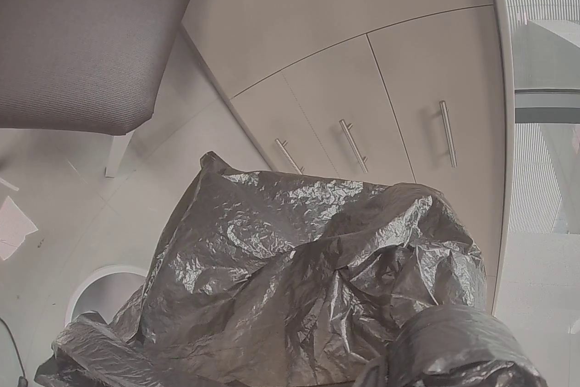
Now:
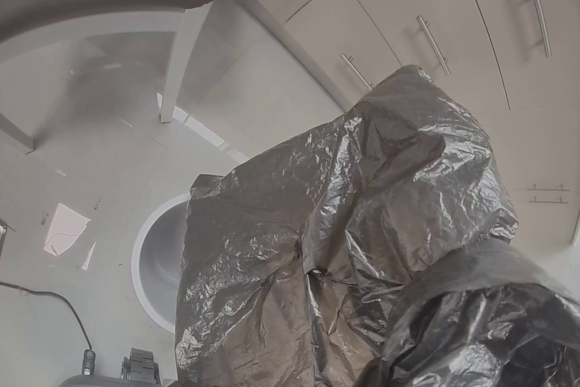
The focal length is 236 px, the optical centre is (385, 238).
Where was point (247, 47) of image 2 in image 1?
[197, 112]
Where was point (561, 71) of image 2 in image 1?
[467, 177]
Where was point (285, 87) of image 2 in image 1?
[226, 156]
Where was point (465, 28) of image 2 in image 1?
[382, 134]
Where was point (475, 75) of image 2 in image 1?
[391, 175]
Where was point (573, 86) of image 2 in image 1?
[478, 191]
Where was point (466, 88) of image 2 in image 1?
[383, 184]
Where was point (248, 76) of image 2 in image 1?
[192, 142]
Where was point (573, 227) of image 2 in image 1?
[490, 303]
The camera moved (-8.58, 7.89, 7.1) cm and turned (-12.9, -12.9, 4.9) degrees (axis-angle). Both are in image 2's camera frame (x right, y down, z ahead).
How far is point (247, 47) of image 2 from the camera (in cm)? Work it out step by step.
Match in image 1: (197, 112)
Lens distortion: too large to triangulate
Estimated depth ~ 48.9 cm
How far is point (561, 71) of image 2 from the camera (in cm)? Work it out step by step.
Match in image 1: (467, 177)
Lens distortion: too large to triangulate
Estimated depth ~ 35.9 cm
